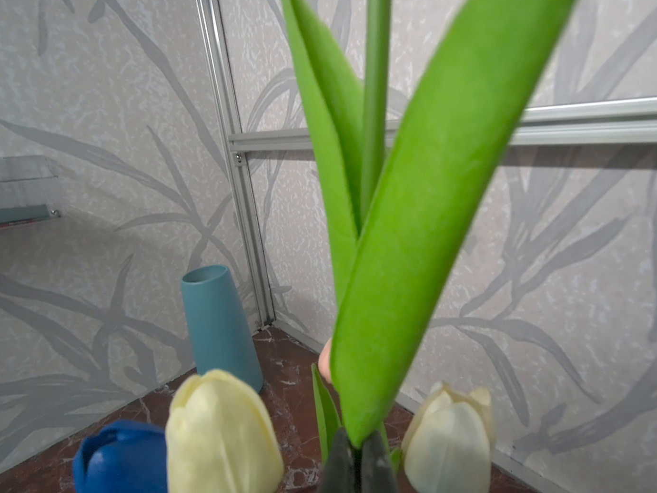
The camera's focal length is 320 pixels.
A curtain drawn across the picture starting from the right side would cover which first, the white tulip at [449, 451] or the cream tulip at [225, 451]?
The white tulip.
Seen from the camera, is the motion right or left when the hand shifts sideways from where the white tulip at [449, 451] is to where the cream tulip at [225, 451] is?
Left.
